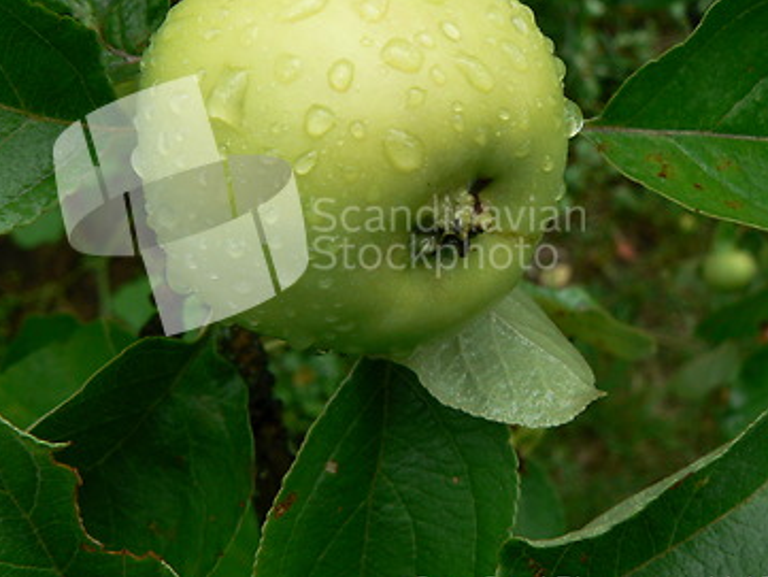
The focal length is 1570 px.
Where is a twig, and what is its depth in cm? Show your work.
Position in the image: (260, 418)
Opposite edges: (245, 331), (266, 516)
Size in the image = √((266 − 245)² + (516 − 331)²) = 186 px
Physical size ≈ 3.3 cm
Depth = focal length × physical size / size in the image = 1570 × 3.3 / 186 = 27.9 cm
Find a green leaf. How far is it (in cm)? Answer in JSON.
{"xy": [160, 454], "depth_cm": 25.7}
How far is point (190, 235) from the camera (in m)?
0.216
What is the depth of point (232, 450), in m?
0.259
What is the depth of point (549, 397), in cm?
23.0
